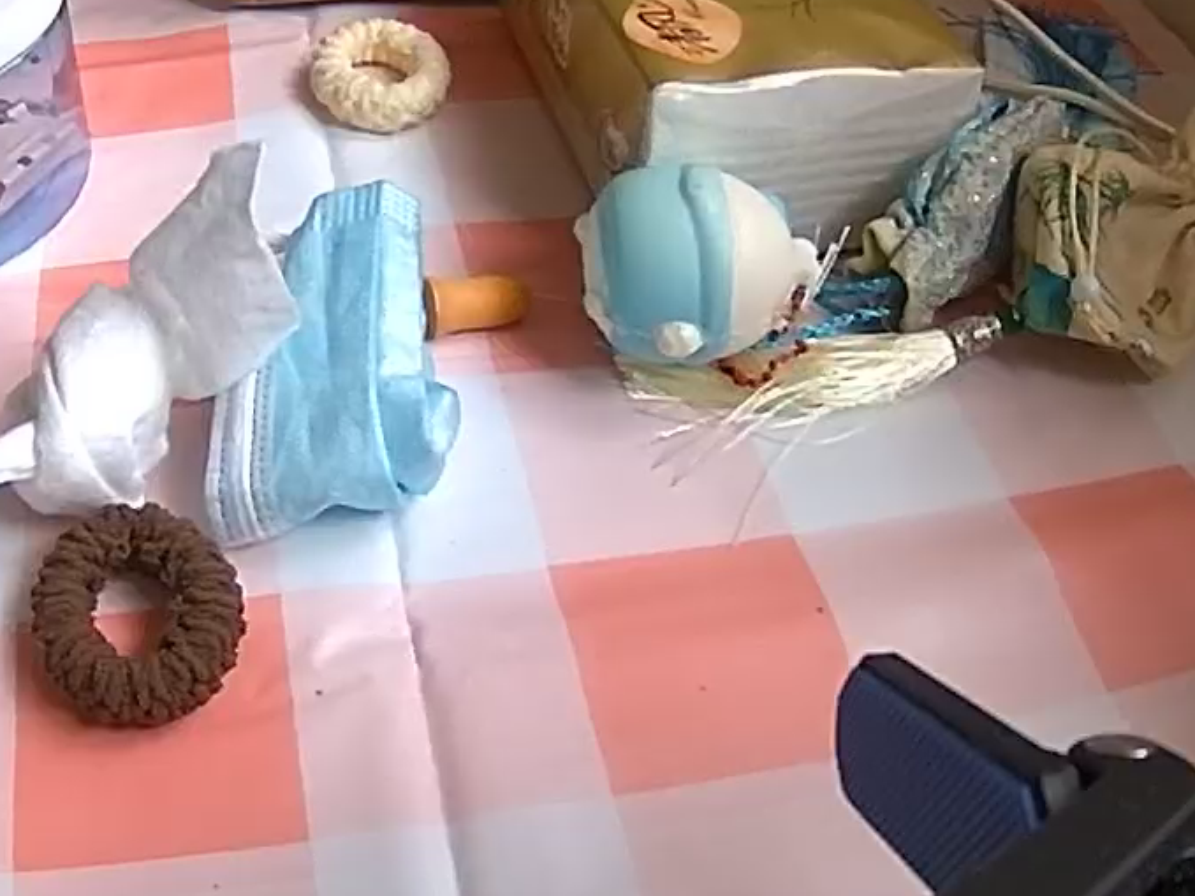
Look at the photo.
[request] Reading the objects left to right like words in a sentence, does the blue face mask come after or before the brown hair scrunchie? Format: JSON
[reply] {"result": "after"}
[request] To help a person at the camera spot the brown hair scrunchie, should I tell them it's left or right of the blue face mask? Format: JSON
[reply] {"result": "left"}
